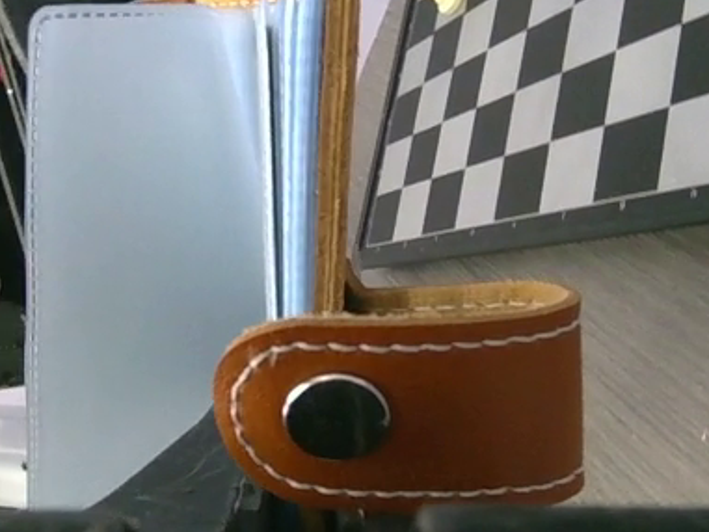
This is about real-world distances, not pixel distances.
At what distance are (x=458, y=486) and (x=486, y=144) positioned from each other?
1.246 ft

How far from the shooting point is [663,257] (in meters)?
0.333

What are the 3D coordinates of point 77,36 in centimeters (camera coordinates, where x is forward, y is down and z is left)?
(12.2, -3.5, 4.2)

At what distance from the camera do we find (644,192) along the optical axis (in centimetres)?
32.2

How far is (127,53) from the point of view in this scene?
122mm

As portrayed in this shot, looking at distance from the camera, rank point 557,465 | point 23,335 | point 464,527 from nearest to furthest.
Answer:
point 464,527, point 557,465, point 23,335

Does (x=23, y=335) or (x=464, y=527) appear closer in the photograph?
(x=464, y=527)

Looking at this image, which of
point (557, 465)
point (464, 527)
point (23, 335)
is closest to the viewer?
point (464, 527)

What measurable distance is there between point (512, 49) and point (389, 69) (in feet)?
0.550

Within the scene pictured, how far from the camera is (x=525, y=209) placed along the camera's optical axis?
0.393 m

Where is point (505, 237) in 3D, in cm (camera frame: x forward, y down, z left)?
(40.4, -1.4, -7.4)

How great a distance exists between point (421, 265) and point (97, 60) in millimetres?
370

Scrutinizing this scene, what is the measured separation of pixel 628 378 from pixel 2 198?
10.05 inches

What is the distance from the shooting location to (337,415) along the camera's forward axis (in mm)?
70

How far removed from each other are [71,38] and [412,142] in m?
0.408

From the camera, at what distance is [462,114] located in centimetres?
47.2

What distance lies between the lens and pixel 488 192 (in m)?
0.426

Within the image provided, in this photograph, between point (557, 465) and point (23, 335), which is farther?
point (23, 335)

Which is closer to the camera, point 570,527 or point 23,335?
point 570,527

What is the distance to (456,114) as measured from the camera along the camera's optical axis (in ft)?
1.567

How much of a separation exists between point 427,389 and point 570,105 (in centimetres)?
33.5

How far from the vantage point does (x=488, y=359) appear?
0.071 meters

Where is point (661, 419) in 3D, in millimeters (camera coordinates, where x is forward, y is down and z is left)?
(311, 59, -117)
